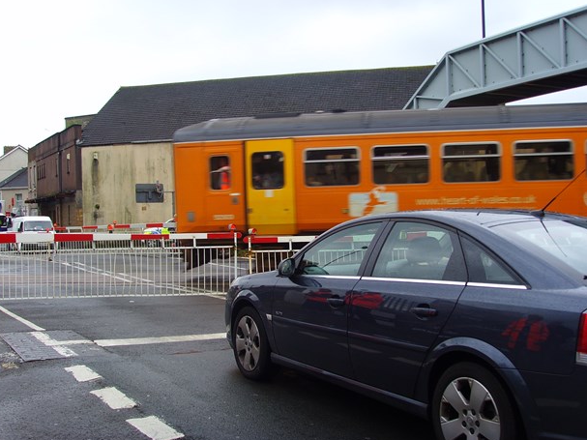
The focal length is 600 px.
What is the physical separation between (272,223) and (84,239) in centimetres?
443

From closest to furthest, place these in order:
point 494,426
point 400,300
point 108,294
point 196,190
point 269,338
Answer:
point 494,426, point 400,300, point 269,338, point 108,294, point 196,190

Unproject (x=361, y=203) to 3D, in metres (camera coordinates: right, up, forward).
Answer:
(1.54, 0.38, 13.76)

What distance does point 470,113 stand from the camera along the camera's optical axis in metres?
13.4

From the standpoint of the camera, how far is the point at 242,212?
46.6 ft

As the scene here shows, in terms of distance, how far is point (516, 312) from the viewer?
328 centimetres

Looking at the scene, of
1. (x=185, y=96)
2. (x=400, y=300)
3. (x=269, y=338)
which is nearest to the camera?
(x=400, y=300)

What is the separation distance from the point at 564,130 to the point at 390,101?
30359mm

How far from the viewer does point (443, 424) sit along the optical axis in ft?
11.8

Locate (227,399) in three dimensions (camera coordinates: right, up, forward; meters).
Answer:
(-0.54, -1.48, 4.98)

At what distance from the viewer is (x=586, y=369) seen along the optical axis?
2956mm

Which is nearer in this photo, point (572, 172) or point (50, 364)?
point (50, 364)

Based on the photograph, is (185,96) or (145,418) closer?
(145,418)

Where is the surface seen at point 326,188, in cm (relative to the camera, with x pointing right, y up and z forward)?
(76, 73, 1386)

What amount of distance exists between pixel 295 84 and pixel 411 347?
1733 inches

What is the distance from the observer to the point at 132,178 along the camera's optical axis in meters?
42.9

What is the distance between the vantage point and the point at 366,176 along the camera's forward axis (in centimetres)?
1368

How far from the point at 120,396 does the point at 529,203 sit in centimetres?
1081

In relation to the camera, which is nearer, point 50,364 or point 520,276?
point 520,276

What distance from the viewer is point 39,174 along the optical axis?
57.7 m

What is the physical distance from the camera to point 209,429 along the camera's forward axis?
4.27m

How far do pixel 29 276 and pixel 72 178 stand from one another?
118ft

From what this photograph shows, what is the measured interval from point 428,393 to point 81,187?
44.3 m
